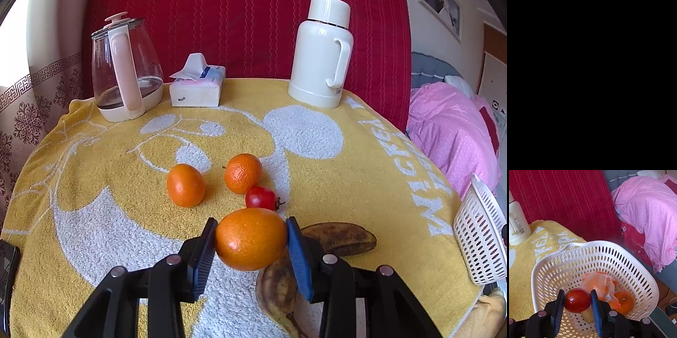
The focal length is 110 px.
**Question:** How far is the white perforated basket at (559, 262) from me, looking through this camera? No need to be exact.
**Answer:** 8 in.

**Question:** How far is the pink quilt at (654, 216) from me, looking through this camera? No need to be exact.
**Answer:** 31 in.

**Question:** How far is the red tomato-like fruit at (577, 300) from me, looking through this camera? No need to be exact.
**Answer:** 4 in.

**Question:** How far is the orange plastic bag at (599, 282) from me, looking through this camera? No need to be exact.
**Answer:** 6 in.

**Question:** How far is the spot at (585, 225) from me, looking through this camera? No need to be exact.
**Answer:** 38 in.

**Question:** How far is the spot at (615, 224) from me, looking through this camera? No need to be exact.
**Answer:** 44 in.

